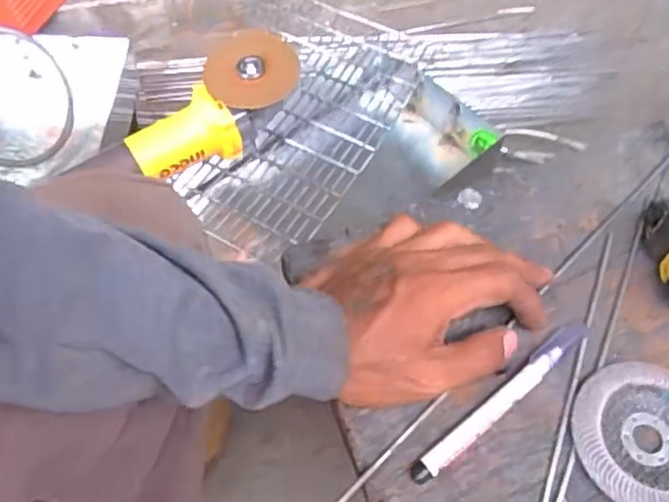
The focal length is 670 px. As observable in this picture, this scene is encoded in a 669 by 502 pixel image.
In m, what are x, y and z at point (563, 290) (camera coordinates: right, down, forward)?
(0.143, 0.025, 0.422)

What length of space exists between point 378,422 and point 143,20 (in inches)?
33.72

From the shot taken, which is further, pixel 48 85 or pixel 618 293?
pixel 48 85

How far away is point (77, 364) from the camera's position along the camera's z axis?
11.38 inches

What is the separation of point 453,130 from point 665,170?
405 mm

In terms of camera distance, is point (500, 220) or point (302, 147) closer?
point (500, 220)

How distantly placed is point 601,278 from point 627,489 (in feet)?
0.417

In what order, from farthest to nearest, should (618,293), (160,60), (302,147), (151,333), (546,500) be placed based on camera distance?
(160,60), (302,147), (618,293), (546,500), (151,333)

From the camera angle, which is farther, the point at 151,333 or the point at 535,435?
the point at 535,435

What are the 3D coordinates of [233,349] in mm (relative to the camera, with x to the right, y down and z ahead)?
(-48, 47, 324)

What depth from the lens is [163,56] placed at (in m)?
1.085

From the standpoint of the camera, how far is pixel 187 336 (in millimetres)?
309

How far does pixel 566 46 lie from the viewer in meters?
1.090

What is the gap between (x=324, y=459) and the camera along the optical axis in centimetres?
74.5

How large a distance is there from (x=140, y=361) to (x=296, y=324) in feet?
0.264

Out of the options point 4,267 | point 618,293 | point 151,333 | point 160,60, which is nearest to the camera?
point 4,267

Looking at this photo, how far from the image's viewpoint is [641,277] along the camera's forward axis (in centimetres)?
42.2

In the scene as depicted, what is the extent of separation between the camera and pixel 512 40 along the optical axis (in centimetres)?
109.1

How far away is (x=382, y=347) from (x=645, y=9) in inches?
40.81

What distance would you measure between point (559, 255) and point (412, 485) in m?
0.167

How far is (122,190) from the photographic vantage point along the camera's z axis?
0.397 meters

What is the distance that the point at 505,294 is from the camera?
369 millimetres

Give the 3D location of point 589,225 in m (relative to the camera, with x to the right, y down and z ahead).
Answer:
(0.165, -0.017, 0.434)
